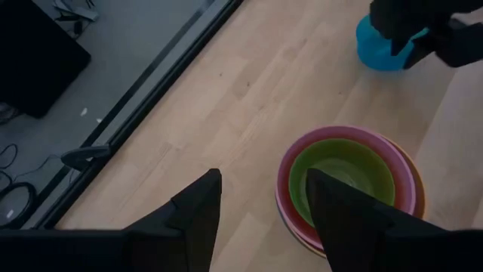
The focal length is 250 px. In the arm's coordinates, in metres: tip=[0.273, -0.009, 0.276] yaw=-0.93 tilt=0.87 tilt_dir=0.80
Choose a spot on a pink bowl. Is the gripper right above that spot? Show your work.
Pink bowl: at (370, 139)
Spot straight below the gripper: (286, 245)
Gap right in the image: about 0.115 m
Gap up in the image: about 0.111 m
Image right, in the arm's axes = (cos(yaw), sin(yaw)) = (cos(-0.93), sin(-0.93)) = (0.598, -0.802)
Image up, in the arm's axes = (-sin(yaw), cos(yaw)) = (0.802, 0.598)
Move = gap right * image right + gap up * image up = 0.115 * (0.598, -0.802) + 0.111 * (0.802, 0.598) = (0.158, -0.026) m
New position = tip + move = (0.273, -0.009) + (0.158, -0.026) = (0.431, -0.035) m
Distance to move = sqrt(0.158^2 + (-0.026)^2) = 0.160 m
Lined up (within 0.02 m)? 0.160 >= 0.02, so no
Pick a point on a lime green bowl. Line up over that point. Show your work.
Lime green bowl: at (337, 156)
Spot straight below the gripper: (286, 245)
Gap right in the image: about 0.078 m
Gap up in the image: about 0.103 m
Image right, in the arm's axes = (cos(yaw), sin(yaw)) = (cos(-0.93), sin(-0.93)) = (0.598, -0.802)
Image up, in the arm's axes = (-sin(yaw), cos(yaw)) = (0.802, 0.598)
Move = gap right * image right + gap up * image up = 0.078 * (0.598, -0.802) + 0.103 * (0.802, 0.598) = (0.129, -0.001) m
New position = tip + move = (0.273, -0.009) + (0.129, -0.001) = (0.402, -0.010) m
Distance to move = sqrt(0.129^2 + (-0.001)^2) = 0.129 m
Already lined up (within 0.02 m)? 0.129 >= 0.02, so no
